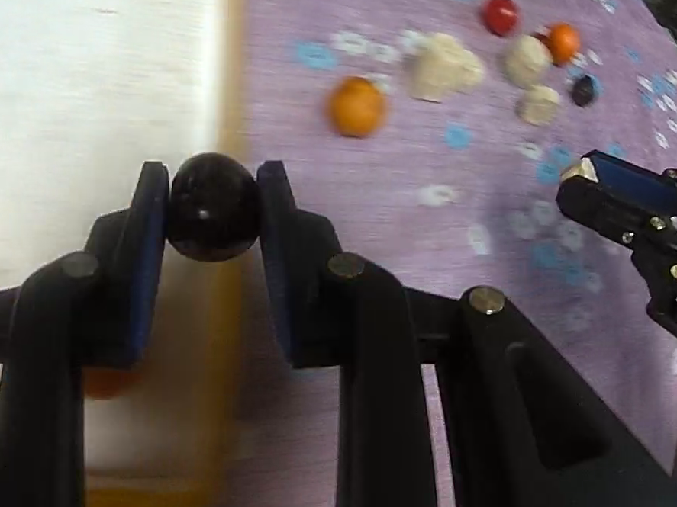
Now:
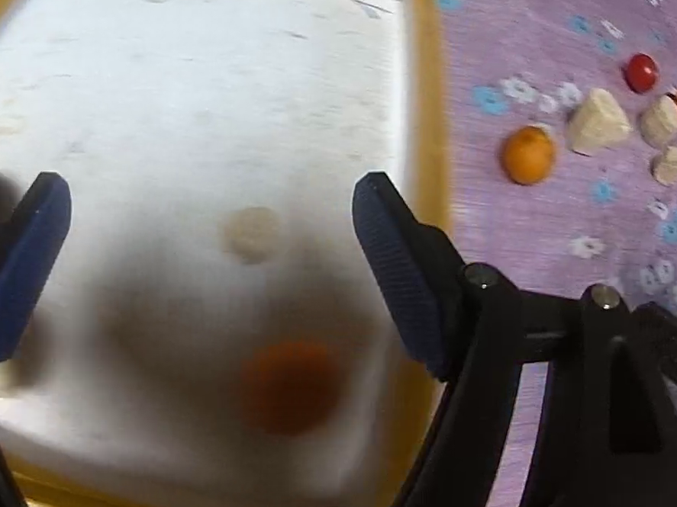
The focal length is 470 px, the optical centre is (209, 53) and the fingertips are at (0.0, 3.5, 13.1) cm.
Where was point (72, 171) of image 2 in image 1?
out of view
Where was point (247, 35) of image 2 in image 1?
[56, 16]
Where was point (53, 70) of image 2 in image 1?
out of view
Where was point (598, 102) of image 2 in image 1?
[438, 47]
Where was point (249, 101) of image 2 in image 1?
[52, 78]
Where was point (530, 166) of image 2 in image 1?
[358, 118]
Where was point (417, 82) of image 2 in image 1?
[224, 45]
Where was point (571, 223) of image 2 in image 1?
[417, 172]
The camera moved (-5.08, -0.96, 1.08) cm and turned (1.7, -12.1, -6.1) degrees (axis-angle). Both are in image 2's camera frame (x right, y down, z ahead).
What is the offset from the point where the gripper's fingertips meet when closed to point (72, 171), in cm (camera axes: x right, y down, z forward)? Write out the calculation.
Match in image 1: out of view, so can't triangulate
Depth by eye: about 19.5 cm
Right of the camera: about -6.0 cm
Down from the camera: about 5.1 cm
From the fingertips = (right, down, depth) - fingertips = (-6.0, 5.1, 19.5) - (0.0, 3.5, 13.1) = (-6.0, 1.6, 6.4) cm
Between the fingers? no
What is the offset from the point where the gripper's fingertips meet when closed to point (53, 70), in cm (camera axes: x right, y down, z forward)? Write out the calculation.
Match in image 1: out of view, so can't triangulate
Depth by eye: about 23.0 cm
Right of the camera: about -7.9 cm
Down from the camera: about 0.8 cm
From the fingertips = (right, down, depth) - fingertips = (-7.9, 0.8, 23.0) - (0.0, 3.5, 13.1) = (-7.9, -2.7, 9.9) cm
Between the fingers? no
